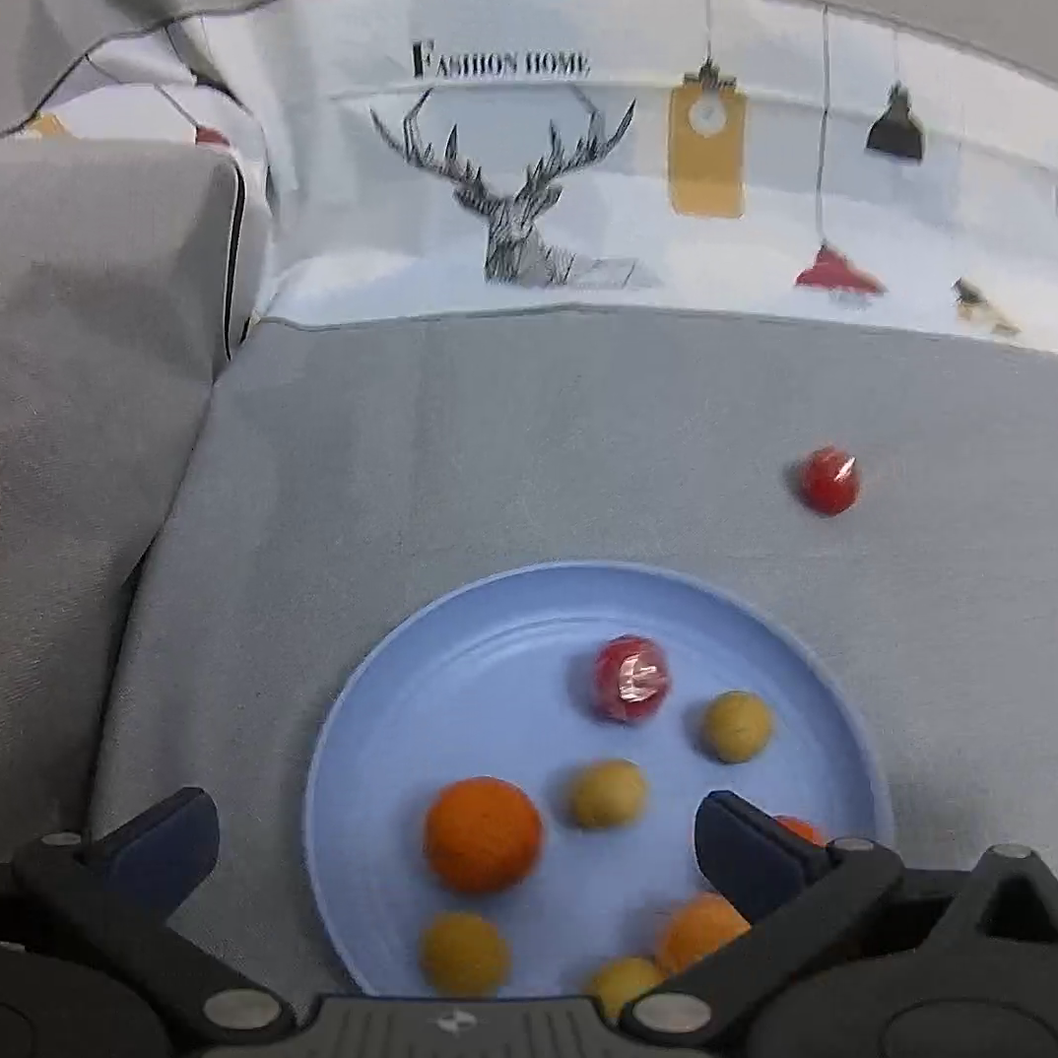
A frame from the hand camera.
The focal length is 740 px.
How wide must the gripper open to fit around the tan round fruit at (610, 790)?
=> 1.0 inches
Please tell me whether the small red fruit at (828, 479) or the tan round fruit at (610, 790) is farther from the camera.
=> the small red fruit
